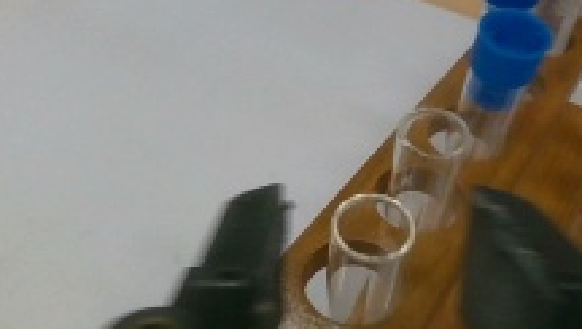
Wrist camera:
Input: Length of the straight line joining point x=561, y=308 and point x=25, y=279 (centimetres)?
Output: Looks like 21.6 centimetres.
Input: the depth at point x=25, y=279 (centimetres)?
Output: Roughly 23.1 centimetres from the viewpoint.
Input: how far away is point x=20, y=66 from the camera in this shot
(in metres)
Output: Point x=20, y=66 sits about 0.337 metres away.
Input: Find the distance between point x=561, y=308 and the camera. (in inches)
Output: Its depth is about 2.6 inches.
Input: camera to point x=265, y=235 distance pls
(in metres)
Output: Roughly 0.086 metres from the viewpoint.
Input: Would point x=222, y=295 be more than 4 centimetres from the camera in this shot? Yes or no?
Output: yes
